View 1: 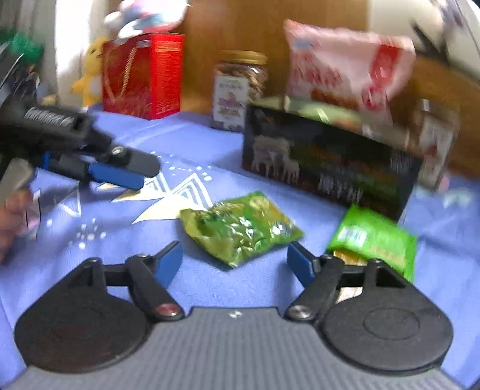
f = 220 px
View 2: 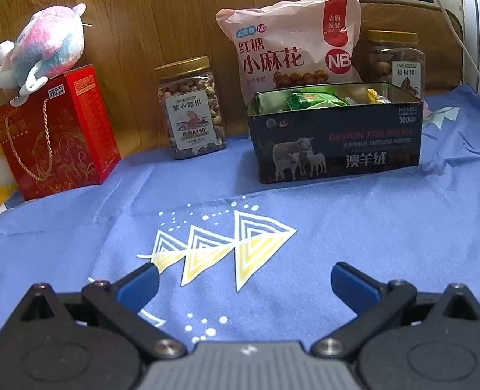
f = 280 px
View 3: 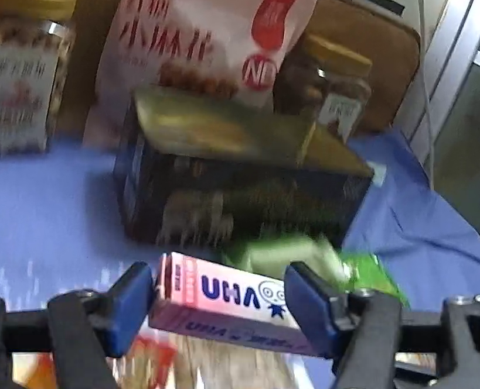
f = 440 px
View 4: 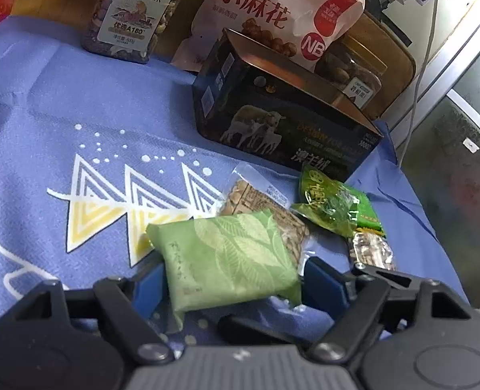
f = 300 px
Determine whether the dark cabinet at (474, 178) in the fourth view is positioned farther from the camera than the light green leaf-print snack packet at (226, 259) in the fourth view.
Yep.

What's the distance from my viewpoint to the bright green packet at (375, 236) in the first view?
Roughly 153 millimetres.

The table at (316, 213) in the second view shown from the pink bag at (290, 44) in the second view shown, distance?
Just about 275 millimetres.

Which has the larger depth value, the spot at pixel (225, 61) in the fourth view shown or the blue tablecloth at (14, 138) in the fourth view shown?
It's the spot at pixel (225, 61) in the fourth view shown.

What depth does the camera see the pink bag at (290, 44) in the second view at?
It's 370 millimetres away.

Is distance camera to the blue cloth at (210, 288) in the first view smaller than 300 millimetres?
Yep.

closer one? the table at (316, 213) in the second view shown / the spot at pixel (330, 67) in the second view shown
The table at (316, 213) in the second view shown sits closer.

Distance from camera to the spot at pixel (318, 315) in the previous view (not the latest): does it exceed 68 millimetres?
Yep.

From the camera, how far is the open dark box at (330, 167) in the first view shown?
It's roughly 211 millimetres from the lens.

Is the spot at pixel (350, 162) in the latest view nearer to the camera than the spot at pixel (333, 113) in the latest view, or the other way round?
The nearer one is the spot at pixel (333, 113) in the latest view.

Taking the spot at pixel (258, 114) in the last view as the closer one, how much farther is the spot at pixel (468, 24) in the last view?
It's 204 millimetres deeper.

